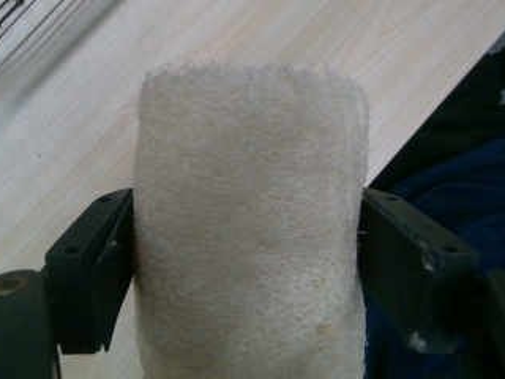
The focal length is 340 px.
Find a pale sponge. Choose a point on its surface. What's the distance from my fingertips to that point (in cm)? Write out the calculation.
Where the fingertips would meet: pixel (240, 212), depth ~ 11.4 cm
Pale sponge: pixel (251, 158), depth ~ 7.2 cm
Forward = object depth - fingertip depth = 7.2 - 11.4 = -4.2 cm
Right of the fingertips ~ -0.1 cm
Down from the fingertips ~ -1.4 cm
Distance = sqrt(forward**2 + right**2 + down**2) = sqrt((-4.2)**2 + (-0.1)**2 + (-1.4)**2) = 4.4 cm
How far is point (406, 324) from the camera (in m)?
0.07
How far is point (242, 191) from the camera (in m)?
0.07
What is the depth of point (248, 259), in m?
0.07
